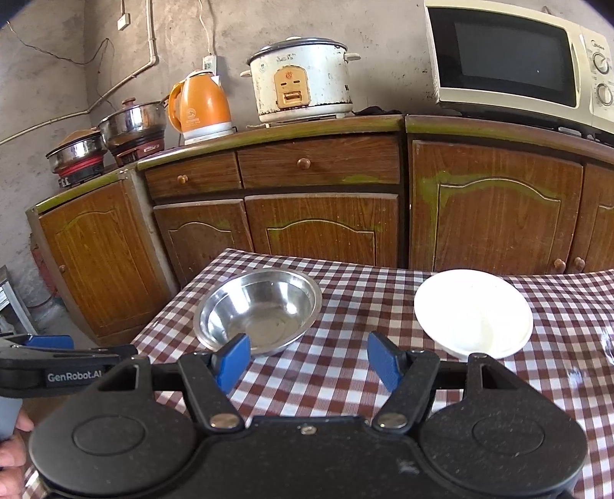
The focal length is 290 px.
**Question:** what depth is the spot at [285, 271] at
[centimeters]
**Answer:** 41.5cm

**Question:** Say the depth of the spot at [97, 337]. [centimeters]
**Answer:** 91.5cm

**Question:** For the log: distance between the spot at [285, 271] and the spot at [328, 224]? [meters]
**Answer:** 0.250m

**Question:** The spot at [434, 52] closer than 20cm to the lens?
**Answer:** nope

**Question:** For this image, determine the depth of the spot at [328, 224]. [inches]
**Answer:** 24.8in

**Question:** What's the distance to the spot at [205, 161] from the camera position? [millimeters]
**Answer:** 662mm

